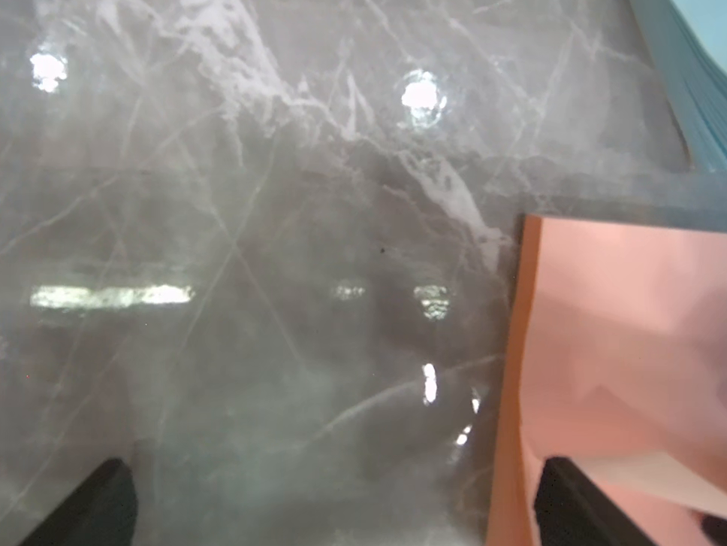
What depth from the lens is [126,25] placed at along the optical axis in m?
0.087

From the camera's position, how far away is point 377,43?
3.83 inches

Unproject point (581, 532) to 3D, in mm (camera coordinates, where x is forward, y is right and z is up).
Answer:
(91, 36, -39)

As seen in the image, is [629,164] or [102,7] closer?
[102,7]

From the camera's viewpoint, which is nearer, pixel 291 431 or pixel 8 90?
pixel 8 90

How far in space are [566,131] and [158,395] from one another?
0.100 m

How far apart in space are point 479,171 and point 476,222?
0.033 ft

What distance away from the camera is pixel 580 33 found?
10.6 cm

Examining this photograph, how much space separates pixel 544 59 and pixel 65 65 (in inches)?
3.78

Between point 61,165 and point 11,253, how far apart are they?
18 millimetres

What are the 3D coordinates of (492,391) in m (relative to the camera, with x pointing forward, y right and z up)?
(0.118, 0.028, -0.024)

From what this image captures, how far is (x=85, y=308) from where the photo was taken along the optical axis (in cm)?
9.6

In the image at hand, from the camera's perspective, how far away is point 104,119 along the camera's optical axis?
0.294ft

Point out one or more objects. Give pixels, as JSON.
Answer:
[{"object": "top pink page", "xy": [679, 480]}]

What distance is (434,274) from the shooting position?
0.110 metres

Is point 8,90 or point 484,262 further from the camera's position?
point 484,262

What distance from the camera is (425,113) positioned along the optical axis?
10.2cm

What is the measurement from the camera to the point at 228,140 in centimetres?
9.5
